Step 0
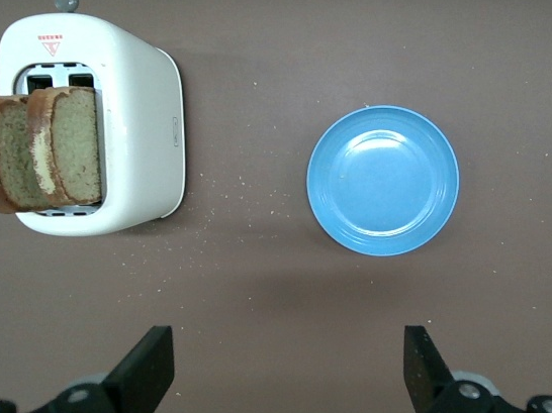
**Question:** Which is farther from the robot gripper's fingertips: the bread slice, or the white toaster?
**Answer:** The white toaster

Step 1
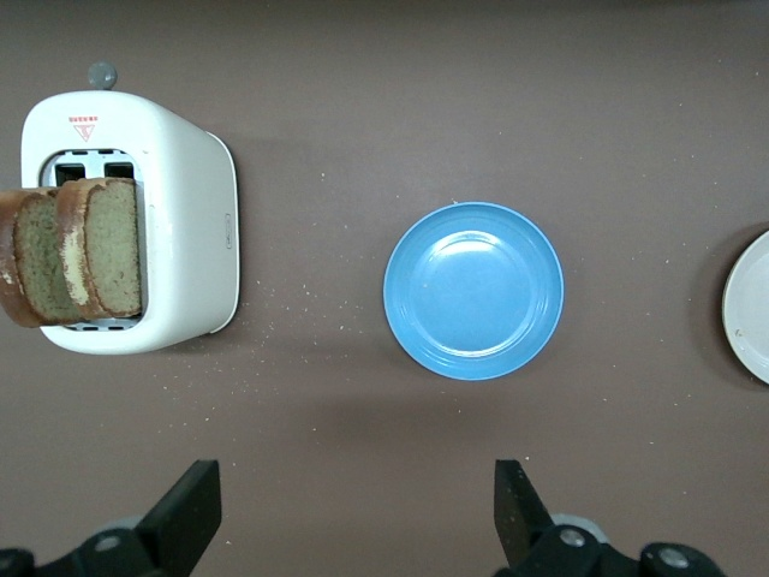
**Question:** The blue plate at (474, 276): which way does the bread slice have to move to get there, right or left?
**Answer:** Right

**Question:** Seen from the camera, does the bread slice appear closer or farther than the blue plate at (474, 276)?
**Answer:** Closer

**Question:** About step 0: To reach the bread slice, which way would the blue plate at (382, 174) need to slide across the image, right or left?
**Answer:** Left

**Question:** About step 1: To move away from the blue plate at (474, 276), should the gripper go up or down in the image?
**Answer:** Down

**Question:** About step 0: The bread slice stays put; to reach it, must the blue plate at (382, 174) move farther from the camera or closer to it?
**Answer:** Closer

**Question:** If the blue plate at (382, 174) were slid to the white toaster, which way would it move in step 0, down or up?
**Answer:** Up

